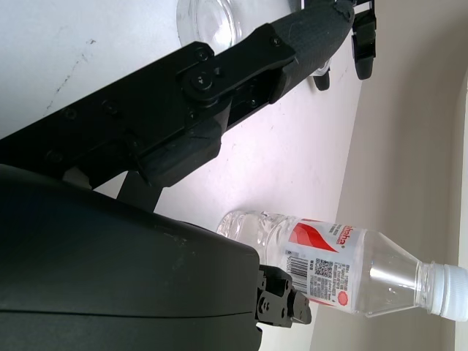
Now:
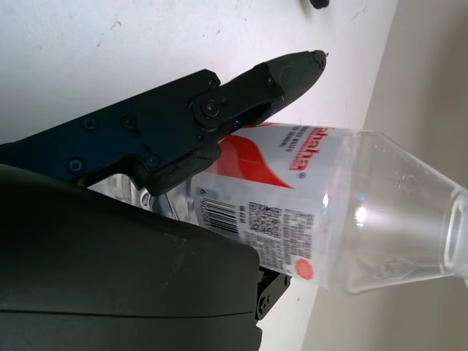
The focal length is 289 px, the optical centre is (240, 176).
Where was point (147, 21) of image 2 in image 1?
[242, 138]
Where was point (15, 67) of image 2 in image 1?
[200, 185]
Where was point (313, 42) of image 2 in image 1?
[315, 109]
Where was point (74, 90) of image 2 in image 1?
[217, 189]
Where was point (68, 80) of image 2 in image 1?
[215, 184]
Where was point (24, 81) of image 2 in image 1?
[202, 191]
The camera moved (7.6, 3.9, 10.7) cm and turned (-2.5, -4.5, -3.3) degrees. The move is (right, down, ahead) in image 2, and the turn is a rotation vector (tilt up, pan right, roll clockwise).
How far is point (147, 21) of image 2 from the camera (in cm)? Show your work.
Same point in image 1: (242, 138)
Lens distortion: small
With the camera's turn undone = (242, 138) rotated by (2.5, 4.5, 3.3) degrees = (267, 126)
Parallax in x = 267 − 147 = 120 px
Pixels from centre = 267 − 240 = 27 px
Depth = (focal length × move right − pixels from centre × move ahead) ÷ parallax = (289 × 7.6 − 27 × 10.7) ÷ 120 = (2196.4 − 288.9) ÷ 120 = 1907.5 ÷ 120 = 15.9 cm
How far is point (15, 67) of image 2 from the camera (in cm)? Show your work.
Same point in image 1: (200, 185)
Lens distortion: small
With the camera's turn undone = (200, 185) rotated by (2.5, 4.5, 3.3) degrees = (223, 171)
Parallax in x = 223 − 15 = 208 px
Pixels from centre = 223 − 240 = -17 px
Depth = (focal length × move right − pixels from centre × move ahead) ÷ parallax = (289 × 7.6 − (-17) × 10.7) ÷ 208 = (2196.4 − (-181.9)) ÷ 208 = 2378.3 ÷ 208 = 11.4 cm
